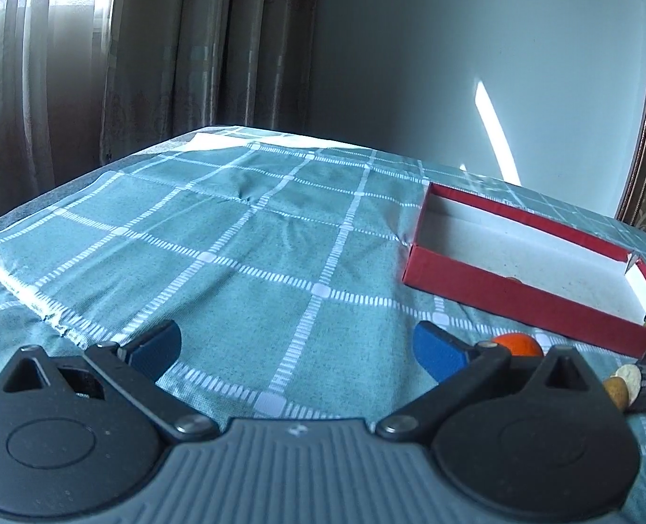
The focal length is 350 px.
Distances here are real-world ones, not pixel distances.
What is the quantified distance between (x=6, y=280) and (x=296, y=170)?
0.368 meters

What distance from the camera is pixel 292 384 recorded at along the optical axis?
0.172 m

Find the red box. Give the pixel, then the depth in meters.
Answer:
[534, 289], 0.225 meters

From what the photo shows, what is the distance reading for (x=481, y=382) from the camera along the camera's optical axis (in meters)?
0.078

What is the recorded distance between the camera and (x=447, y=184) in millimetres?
529

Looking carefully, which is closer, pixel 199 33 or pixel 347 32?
pixel 199 33

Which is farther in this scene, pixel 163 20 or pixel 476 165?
pixel 476 165

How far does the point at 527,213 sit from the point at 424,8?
966 mm

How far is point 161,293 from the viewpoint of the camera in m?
0.210

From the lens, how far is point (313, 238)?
308 millimetres

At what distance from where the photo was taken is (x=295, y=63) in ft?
3.777

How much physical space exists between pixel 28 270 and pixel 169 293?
0.120m

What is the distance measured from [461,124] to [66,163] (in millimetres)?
1155

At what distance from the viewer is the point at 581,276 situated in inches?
12.82

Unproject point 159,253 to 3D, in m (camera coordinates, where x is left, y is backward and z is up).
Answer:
(0.124, -0.247, 0.005)

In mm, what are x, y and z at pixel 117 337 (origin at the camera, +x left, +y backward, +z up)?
(113, -170, -44)

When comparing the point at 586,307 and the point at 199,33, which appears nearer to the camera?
the point at 586,307

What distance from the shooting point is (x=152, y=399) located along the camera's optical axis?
6.7 centimetres
